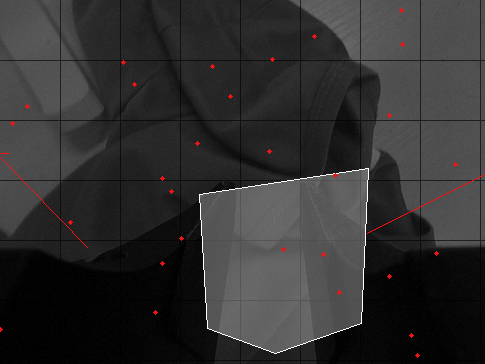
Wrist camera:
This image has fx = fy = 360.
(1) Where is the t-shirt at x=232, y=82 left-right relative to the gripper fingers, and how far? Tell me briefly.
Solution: My estimate is 22 mm to the left.
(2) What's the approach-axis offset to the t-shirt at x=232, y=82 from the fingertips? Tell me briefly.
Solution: About 85 mm.
